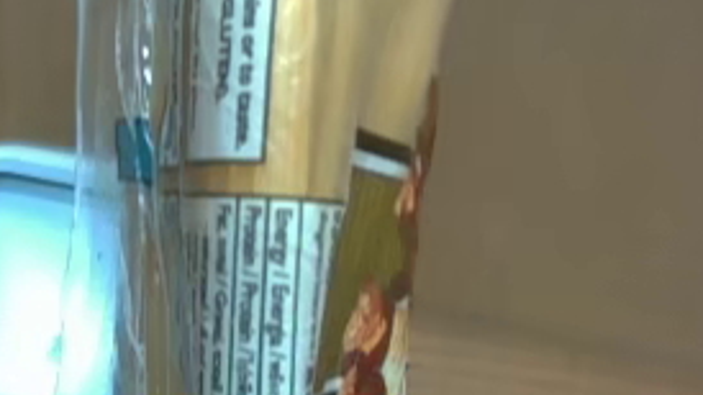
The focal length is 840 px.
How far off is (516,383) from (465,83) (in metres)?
0.131

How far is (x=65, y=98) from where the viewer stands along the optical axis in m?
0.330

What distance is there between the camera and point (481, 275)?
0.381m

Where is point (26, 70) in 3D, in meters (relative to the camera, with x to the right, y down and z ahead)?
(-0.131, -0.051, 0.322)

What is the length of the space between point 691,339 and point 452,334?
0.116m

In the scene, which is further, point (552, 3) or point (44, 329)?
point (552, 3)

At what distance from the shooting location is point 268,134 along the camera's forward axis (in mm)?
76

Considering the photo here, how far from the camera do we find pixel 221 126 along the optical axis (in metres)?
0.076

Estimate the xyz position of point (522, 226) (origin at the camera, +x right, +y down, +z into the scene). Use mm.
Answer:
(71, 12, 361)

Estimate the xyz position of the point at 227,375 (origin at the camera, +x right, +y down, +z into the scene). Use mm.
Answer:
(-12, 17, 77)

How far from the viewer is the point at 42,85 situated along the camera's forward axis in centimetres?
32.6

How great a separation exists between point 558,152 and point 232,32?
0.905 ft

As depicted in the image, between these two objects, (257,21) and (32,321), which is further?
(32,321)

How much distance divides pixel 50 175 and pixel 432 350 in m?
0.182

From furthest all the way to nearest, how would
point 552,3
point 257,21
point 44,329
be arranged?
point 552,3
point 44,329
point 257,21

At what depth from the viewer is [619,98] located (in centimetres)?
31.8

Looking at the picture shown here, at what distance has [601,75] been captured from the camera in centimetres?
31.2

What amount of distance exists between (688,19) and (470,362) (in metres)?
0.159

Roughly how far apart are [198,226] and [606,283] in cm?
33.0

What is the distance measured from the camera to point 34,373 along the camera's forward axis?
9.00 inches

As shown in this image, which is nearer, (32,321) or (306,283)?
(306,283)

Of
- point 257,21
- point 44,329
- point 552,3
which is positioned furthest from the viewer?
point 552,3

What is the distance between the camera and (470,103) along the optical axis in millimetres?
322
